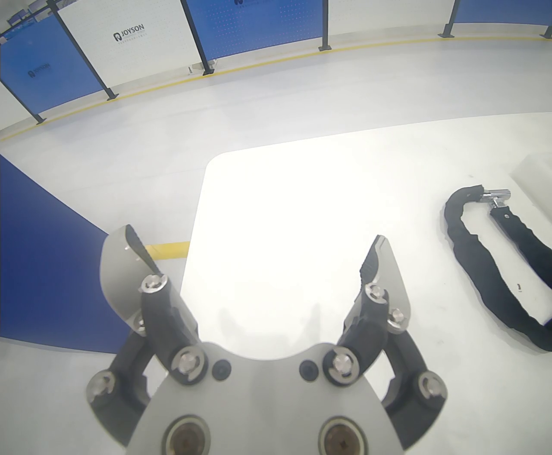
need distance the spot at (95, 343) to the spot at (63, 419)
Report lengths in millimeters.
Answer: 677 mm
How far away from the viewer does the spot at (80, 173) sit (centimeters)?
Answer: 182 cm
